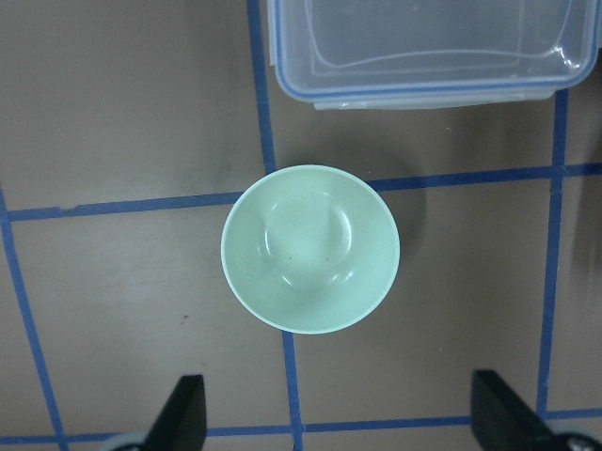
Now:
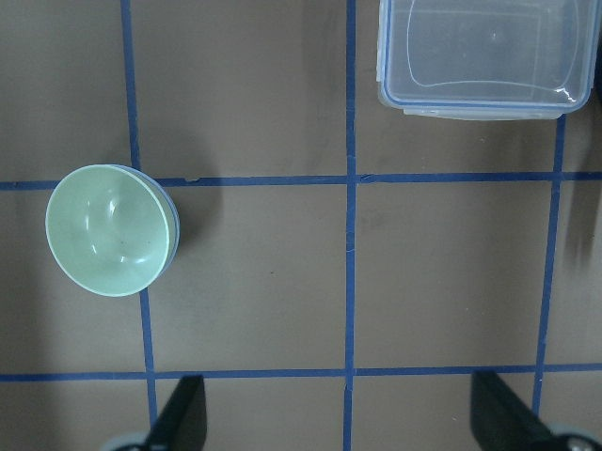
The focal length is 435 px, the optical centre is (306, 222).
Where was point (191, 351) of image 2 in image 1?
[103, 412]
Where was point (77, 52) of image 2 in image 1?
out of view
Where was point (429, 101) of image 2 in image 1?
[350, 88]
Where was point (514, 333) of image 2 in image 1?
[506, 375]
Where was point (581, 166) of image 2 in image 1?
[593, 156]
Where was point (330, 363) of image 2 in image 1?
[272, 419]
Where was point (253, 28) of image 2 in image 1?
out of view
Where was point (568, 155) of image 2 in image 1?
[573, 141]
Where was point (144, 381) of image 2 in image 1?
[56, 445]
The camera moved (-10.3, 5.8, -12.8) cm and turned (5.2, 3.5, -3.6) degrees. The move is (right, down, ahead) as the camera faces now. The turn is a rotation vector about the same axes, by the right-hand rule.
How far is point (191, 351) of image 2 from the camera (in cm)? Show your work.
Match in image 1: (103, 412)
Lens distortion: small
With the camera's turn undone = (103, 412) rotated by (-5.2, -3.5, 3.6) degrees = (46, 453)
Disparity in x = 46 - 191 = -145 px
Pixels from centre = 46 - 306 = -260 px
Depth = (focal length · move right - pixels from centre · move ahead) / disparity = (435 · (-10.3) - (-260) · (-12.8)) / (-145) = (-4480.5 - 3328) / (-145) = -7808.5 / (-145) = 53.9 cm
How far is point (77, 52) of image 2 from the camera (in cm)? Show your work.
Match in image 1: out of view, so can't triangulate
Estimated depth ≈ 47.5 cm
